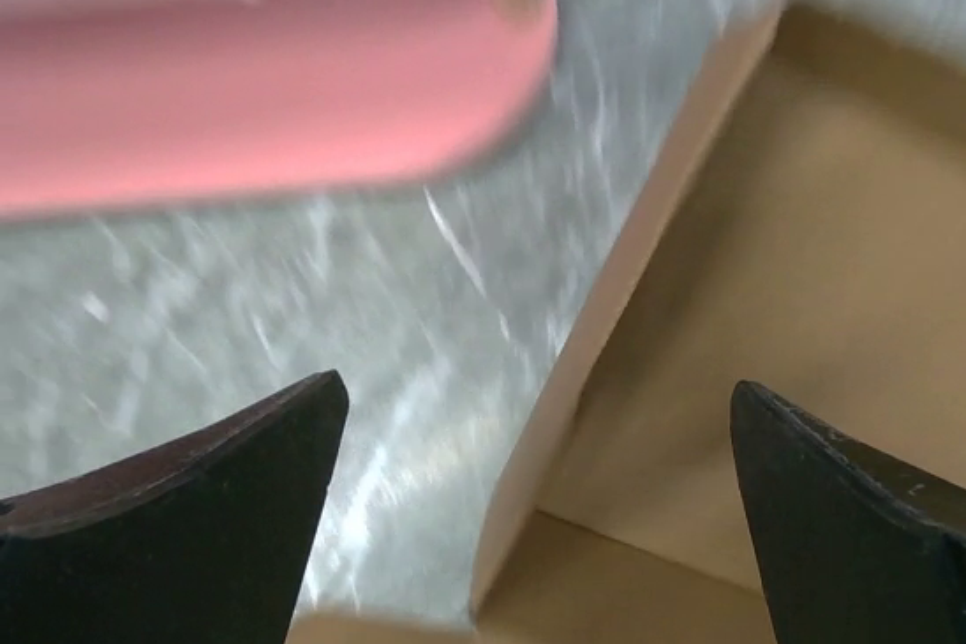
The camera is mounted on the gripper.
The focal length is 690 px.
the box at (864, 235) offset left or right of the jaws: right: 11 centimeters
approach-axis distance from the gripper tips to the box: 9 centimeters
